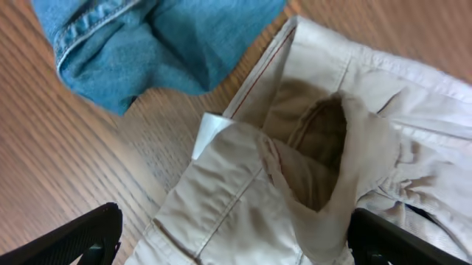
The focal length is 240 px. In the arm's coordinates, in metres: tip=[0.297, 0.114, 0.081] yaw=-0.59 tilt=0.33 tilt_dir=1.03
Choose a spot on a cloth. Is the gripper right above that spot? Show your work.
Cloth: at (133, 45)
Spot straight below the gripper: (236, 175)
Offset right in the image ≈ -0.060 m
Offset up in the image ≈ 0.078 m
Image right, in the arm's axes = (cos(yaw), sin(yaw)) = (cos(-0.59), sin(-0.59)) = (0.831, -0.556)
Image up, in the arm's axes = (-sin(yaw), cos(yaw)) = (0.556, 0.831)
Move = offset right × image right + offset up × image up = -0.060 × (0.831, -0.556) + 0.078 × (0.556, 0.831) = (-0.006, 0.098) m
Target = tip + move = (0.297, 0.114) + (-0.006, 0.098) = (0.291, 0.212) m
Distance to move = √((-0.006)² + 0.098²) = 0.098 m
Lined up (within 0.02 m)? 0.098 ≥ 0.02, so no
